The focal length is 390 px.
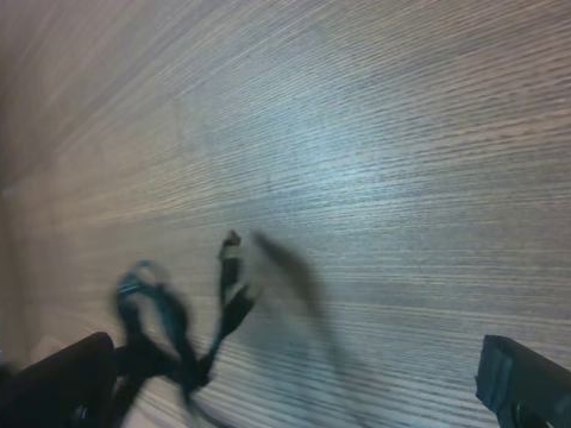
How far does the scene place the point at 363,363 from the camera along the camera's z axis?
251mm

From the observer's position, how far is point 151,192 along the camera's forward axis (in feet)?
1.300

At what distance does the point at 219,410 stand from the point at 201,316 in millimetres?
91

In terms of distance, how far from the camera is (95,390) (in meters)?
0.088

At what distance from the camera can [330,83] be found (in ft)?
0.792

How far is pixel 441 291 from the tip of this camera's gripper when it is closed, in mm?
142

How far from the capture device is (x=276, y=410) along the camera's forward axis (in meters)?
0.313

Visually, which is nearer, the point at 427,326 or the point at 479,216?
the point at 479,216

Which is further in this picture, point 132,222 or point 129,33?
point 132,222

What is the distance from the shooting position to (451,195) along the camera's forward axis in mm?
200

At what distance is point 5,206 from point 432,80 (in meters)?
0.819

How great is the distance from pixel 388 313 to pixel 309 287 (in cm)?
6.1

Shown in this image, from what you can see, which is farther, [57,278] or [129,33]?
[57,278]

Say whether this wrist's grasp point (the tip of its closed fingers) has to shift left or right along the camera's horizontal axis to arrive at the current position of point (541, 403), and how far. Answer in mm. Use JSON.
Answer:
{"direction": "right", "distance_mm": 45}

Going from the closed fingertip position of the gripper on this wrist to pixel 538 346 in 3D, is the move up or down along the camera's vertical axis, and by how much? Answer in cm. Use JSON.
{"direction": "down", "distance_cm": 3.0}

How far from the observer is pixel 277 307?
0.297 m

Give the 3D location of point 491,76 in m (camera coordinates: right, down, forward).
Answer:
(0.100, -0.066, 0.181)

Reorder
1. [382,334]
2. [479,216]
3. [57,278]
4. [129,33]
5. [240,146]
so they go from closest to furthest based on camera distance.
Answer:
[479,216] < [382,334] < [240,146] < [129,33] < [57,278]

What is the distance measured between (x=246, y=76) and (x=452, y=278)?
0.200 metres

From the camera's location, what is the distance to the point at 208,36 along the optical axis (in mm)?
311

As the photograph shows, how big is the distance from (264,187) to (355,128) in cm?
8.7

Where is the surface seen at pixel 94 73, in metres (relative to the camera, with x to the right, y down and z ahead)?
(-0.217, -0.161, 0.447)

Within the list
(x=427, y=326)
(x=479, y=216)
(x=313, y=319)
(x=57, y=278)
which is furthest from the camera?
(x=57, y=278)

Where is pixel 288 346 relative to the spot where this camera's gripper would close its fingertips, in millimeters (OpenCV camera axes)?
(-2, 67, 200)

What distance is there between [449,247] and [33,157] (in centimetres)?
63.9

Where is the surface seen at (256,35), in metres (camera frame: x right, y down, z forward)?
(-0.021, -0.128, 0.277)

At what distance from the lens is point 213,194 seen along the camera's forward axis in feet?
1.087
